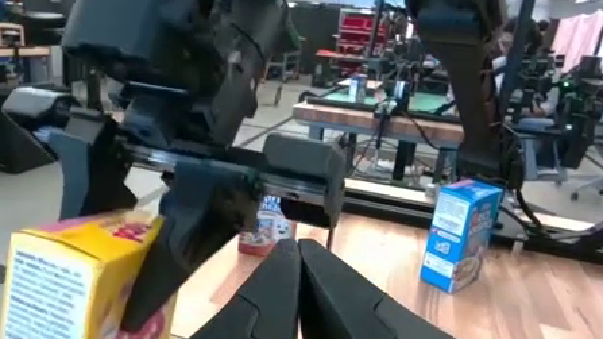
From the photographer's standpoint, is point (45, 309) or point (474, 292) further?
point (474, 292)

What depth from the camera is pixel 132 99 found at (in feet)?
0.683

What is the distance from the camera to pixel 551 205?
3303 mm

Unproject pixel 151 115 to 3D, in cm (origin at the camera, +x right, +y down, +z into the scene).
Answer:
(-7.1, -2.5, 20.1)

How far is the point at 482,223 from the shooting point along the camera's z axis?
0.531 metres

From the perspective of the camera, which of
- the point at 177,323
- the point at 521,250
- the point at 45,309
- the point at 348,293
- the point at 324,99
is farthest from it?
the point at 324,99

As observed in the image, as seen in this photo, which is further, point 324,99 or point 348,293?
point 324,99

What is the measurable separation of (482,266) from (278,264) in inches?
23.11

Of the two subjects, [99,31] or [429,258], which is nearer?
[99,31]

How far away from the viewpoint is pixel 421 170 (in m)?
2.981

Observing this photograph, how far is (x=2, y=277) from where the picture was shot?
1.787 metres

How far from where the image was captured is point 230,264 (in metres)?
0.530

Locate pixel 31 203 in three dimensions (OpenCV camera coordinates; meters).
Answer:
(-1.660, 0.206, 2.533)

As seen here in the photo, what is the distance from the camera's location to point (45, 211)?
2.458 m

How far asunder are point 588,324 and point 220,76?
510mm

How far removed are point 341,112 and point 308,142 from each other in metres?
1.586

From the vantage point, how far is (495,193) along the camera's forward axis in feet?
1.742

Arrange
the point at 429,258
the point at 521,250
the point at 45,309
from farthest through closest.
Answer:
the point at 521,250 → the point at 429,258 → the point at 45,309

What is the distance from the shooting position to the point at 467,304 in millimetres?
513

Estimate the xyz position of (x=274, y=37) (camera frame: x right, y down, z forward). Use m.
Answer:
(-0.016, -0.076, 0.254)

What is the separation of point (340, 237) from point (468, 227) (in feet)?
0.634

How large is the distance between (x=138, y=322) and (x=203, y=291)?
0.303m

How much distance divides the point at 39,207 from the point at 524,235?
8.642ft
